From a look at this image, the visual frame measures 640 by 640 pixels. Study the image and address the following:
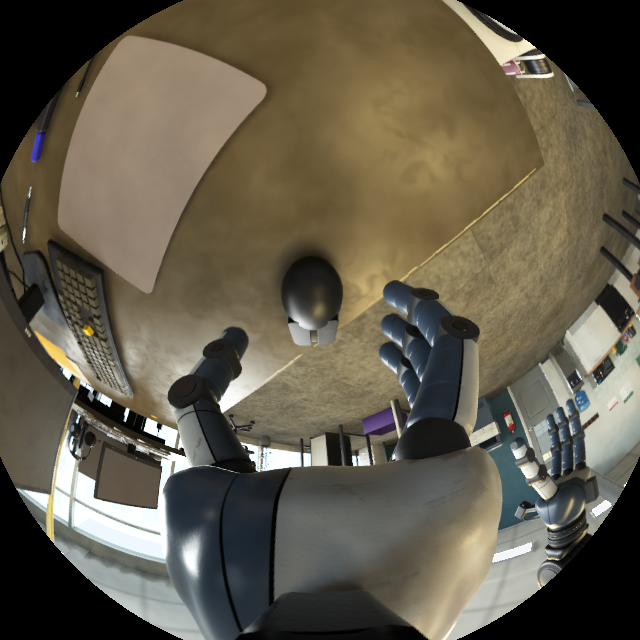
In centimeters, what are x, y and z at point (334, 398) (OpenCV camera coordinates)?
(15.0, 81.4, 207.0)

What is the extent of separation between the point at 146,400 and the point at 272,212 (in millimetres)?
634

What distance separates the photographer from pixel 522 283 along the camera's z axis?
111.4 cm

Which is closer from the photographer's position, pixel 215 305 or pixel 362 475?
pixel 362 475

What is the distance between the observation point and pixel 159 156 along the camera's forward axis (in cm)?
9.9

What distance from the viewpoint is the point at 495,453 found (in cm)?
237.9

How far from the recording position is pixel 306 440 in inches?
131.48

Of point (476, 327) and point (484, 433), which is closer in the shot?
point (476, 327)

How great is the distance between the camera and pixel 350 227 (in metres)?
0.169

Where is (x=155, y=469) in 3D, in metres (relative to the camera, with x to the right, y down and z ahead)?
(-1.023, 0.929, 0.774)

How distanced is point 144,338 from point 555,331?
13.497 feet

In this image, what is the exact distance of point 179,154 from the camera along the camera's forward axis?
0.104 meters

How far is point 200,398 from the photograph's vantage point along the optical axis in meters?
0.078

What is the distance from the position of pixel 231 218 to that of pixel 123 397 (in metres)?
0.732

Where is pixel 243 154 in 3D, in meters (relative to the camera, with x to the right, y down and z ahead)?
(-0.059, -0.127, 0.118)

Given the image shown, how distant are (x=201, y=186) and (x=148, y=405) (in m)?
0.666

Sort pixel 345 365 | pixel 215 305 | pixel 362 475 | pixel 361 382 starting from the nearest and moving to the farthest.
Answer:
pixel 362 475 < pixel 215 305 < pixel 345 365 < pixel 361 382

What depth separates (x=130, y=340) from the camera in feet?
0.835

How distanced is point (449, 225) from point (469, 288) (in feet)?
4.331

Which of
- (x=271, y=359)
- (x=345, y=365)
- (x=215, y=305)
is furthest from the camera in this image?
(x=345, y=365)

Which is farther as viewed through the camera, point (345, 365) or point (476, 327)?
point (345, 365)

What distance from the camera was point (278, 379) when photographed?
174.4 centimetres

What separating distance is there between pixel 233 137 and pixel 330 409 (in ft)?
8.145
